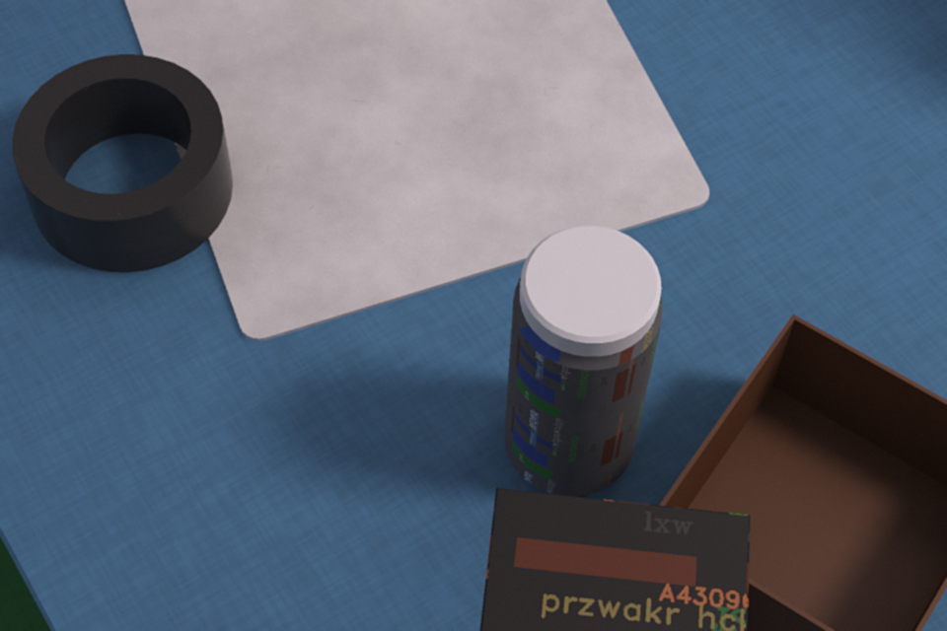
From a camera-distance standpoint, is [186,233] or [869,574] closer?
[869,574]

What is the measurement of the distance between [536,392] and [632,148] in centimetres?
23.6

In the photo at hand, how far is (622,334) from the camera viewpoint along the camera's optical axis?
0.70 m

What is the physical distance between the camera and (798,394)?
2.798 ft

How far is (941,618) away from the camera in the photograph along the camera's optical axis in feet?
2.62

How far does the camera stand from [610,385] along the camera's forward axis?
2.402 ft

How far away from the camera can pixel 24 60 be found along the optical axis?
3.182ft

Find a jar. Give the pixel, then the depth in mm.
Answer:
[580, 358], 717 mm

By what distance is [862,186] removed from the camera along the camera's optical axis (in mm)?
932

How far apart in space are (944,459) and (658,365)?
150mm

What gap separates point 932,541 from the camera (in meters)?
0.82

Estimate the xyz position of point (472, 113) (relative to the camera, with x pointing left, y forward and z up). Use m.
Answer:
(0.001, 0.951, 0.114)

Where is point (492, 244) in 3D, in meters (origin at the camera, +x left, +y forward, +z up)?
(-0.010, 0.905, 0.038)

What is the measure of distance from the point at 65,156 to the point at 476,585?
33.0 cm

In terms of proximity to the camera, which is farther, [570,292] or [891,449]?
[891,449]

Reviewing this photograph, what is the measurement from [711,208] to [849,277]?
8.3 centimetres

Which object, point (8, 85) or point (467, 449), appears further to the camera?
point (8, 85)

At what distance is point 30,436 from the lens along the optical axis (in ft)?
2.77
